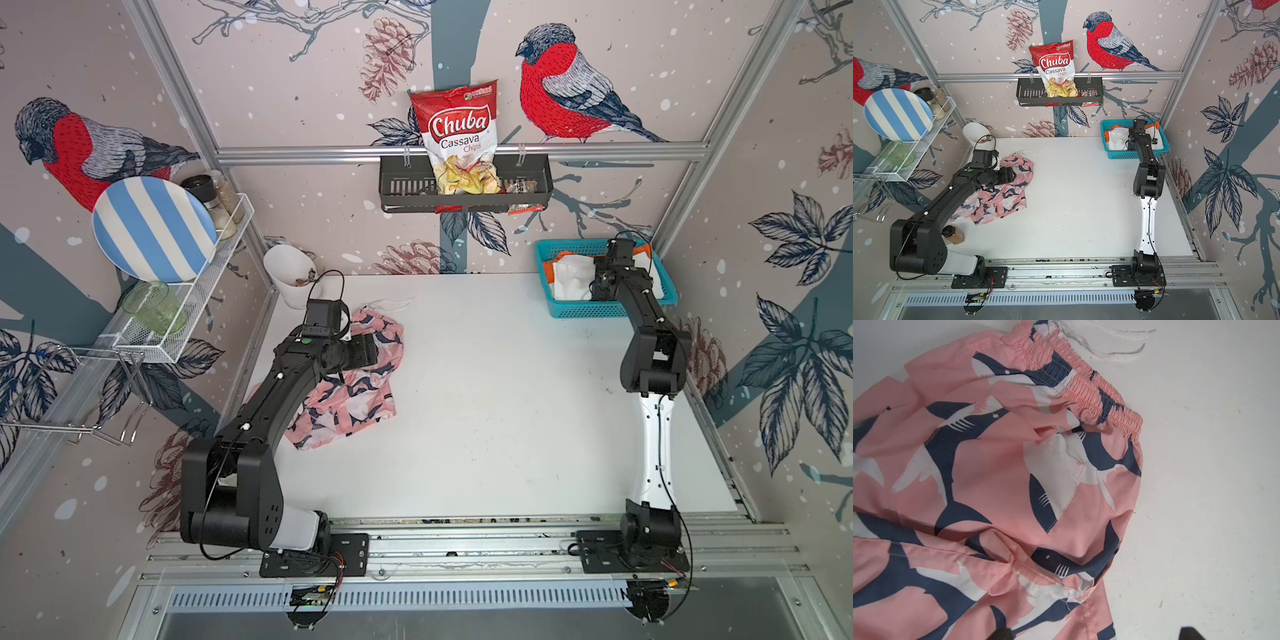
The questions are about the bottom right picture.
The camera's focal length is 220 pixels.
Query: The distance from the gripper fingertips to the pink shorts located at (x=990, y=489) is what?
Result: The pink shorts located at (x=990, y=489) is located 5.4 in from the end effector's fingertips.
